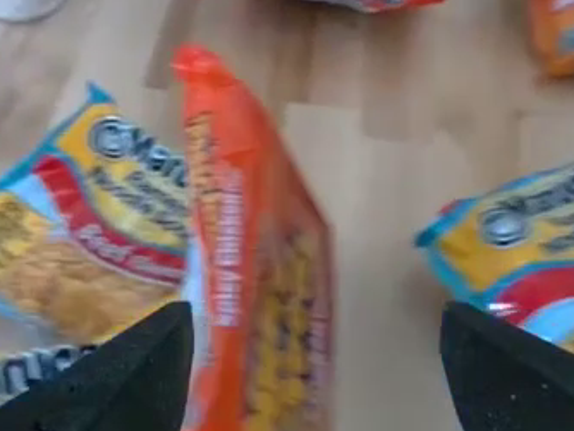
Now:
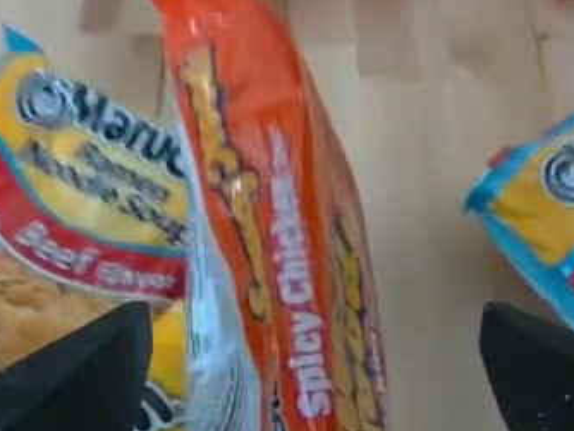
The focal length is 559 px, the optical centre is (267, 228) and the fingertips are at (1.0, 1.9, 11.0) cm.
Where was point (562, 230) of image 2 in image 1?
[485, 266]
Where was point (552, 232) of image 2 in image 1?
[477, 267]
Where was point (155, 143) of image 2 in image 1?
[185, 175]
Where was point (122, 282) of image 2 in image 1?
[147, 270]
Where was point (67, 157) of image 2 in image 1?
[121, 180]
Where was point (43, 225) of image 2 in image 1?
[98, 226]
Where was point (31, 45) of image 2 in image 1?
[106, 97]
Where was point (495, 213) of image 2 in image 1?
[438, 249]
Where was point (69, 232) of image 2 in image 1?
[115, 233]
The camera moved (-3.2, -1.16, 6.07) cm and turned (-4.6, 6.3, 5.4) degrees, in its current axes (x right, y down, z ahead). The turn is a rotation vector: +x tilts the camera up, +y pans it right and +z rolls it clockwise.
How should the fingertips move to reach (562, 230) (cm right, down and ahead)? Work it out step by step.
Same point in image 1: (485, 266)
Lens distortion: small
Without the rotation = (485, 266) rotated by (4.6, -6.3, -5.4) degrees = (417, 203)
Shift in x = 417 − 562 = -145 px
Pixels from centre = 417 − 267 = 150 px
Depth = (focal length × move right − pixels from centre × move ahead) ÷ shift = (559 × (-3.2) − 150 × 6.07) ÷ (-145) = (-1788.8 − 910.5) ÷ (-145) = -2699.3 ÷ (-145) = 18.6 cm
Right of the camera = (x − centre x) × depth ÷ focal length = (562 − 267) × 18.6 ÷ 559 = 9.8 cm
Down from the camera = (y − centre y) × depth ÷ focal length = (230 − 228) × 18.6 ÷ 559 = 0.1 cm
From the fingertips = (right, down, depth) − fingertips = (9.8, 0.1, 18.6) − (1.0, 1.9, 11.0) = (8.8, -1.8, 7.6) cm
Is that point where the fingertips would close? no
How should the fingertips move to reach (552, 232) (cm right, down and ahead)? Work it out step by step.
Same point in image 1: (477, 267)
Lens distortion: small
Without the rotation = (477, 267) rotated by (4.6, -6.3, -5.4) degrees = (410, 205)
Shift in x = 410 − 552 = -142 px
Pixels from centre = 410 − 267 = 143 px
Depth = (focal length × move right − pixels from centre × move ahead) ÷ shift = (559 × (-3.2) − 143 × 6.07) ÷ (-142) = (-1788.8 − 868.01) ÷ (-142) = -2656.81 ÷ (-142) = 18.7 cm
Right of the camera = (x − centre x) × depth ÷ focal length = (552 − 267) × 18.7 ÷ 559 = 9.5 cm
Down from the camera = (y − centre y) × depth ÷ focal length = (232 − 228) × 18.7 ÷ 559 = 0.1 cm
From the fingertips = (right, down, depth) − fingertips = (9.5, 0.1, 18.7) − (1.0, 1.9, 11.0) = (8.5, -1.8, 7.7) cm
Is that point where the fingertips would close? no
